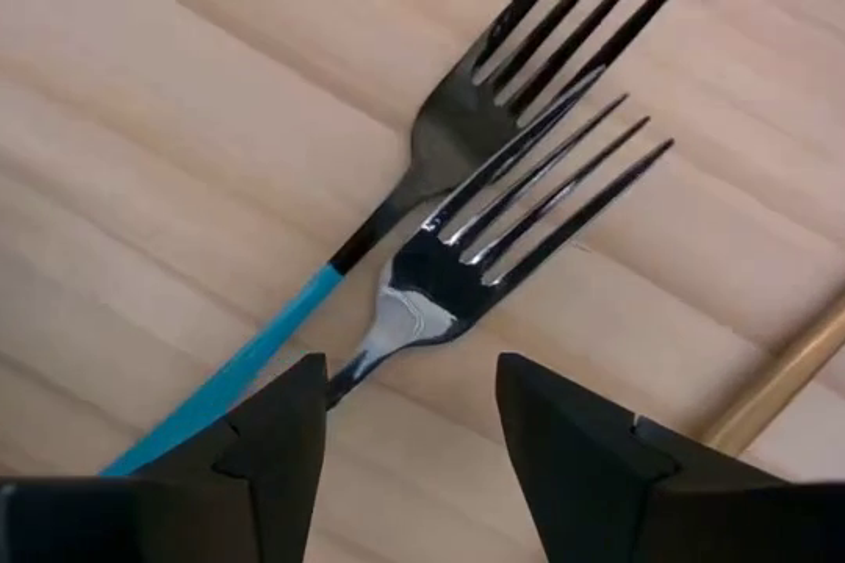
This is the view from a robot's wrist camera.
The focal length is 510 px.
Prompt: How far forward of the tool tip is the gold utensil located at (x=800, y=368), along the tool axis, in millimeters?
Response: 7 mm.

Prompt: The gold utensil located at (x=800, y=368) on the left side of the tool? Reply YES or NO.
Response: NO.

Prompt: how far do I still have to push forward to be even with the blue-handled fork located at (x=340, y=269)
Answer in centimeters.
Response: 1.5 cm.

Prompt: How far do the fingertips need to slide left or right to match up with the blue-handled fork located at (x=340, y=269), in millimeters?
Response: 18 mm left.

